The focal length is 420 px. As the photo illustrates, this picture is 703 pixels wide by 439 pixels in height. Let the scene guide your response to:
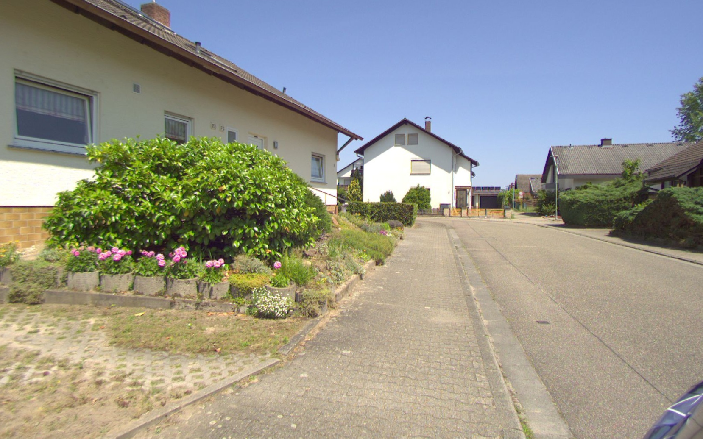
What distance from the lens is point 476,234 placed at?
18.9m

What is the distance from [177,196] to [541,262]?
28.2ft

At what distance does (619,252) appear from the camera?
12491 millimetres

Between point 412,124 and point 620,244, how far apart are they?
29067 mm

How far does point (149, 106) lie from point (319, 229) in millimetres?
4336

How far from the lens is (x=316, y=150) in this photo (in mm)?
16510

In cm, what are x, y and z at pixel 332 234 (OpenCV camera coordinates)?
(-42, 31, 931)

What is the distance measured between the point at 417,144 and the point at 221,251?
3828 cm

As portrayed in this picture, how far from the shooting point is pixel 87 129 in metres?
7.43

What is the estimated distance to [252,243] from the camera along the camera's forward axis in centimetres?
567

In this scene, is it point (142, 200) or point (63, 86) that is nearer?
point (142, 200)

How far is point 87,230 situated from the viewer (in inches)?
224

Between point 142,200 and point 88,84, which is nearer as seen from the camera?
point 142,200

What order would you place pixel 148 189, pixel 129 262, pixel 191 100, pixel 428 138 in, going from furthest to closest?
pixel 428 138
pixel 191 100
pixel 148 189
pixel 129 262

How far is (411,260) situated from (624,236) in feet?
42.5

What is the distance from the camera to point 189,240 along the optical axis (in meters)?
5.64

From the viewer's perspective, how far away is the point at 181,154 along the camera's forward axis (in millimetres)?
6282

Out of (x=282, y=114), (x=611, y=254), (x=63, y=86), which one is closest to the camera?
(x=63, y=86)

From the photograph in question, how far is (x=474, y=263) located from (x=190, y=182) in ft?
23.9

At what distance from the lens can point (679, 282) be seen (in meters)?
7.85

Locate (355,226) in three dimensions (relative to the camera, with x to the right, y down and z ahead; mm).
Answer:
(105, 199, 12778)

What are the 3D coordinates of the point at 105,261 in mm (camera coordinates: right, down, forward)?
(-2985, 486, 5074)
